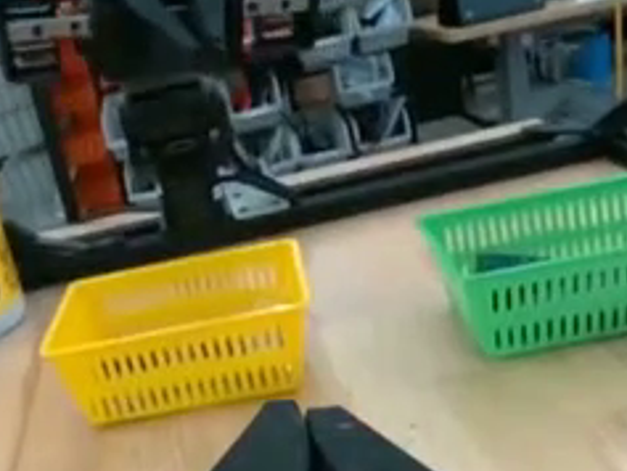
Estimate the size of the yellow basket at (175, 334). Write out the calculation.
Actual size: about 14.3 cm
Edge pixels: (47, 357), (305, 312)
Size in the image = sqrt((305 - 47)^2 + (357 - 312)^2) = 262 px
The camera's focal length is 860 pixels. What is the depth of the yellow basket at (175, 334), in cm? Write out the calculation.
Distance = focal length * actual size / size in the image = 860 * 14.3 / 262 = 46.9 cm
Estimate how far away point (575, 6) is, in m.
2.133
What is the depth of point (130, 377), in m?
0.479
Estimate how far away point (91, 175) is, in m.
2.767
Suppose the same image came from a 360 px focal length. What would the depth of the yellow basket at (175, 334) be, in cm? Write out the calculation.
Distance = focal length * actual size / size in the image = 360 * 14.3 / 262 = 19.6 cm
